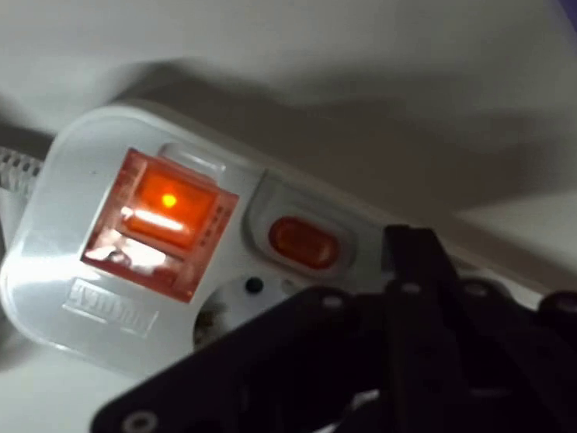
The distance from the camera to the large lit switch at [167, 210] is 0.161 meters.
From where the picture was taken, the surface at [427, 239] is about 0.156 meters away.
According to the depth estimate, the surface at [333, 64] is 0.194 meters from the camera.
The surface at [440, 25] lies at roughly 0.193 meters from the camera.
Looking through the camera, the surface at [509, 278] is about 0.196 meters away.
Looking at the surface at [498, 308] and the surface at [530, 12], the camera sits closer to the surface at [498, 308].
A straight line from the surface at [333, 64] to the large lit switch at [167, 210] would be 0.078 meters long.
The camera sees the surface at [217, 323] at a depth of 0.172 meters.
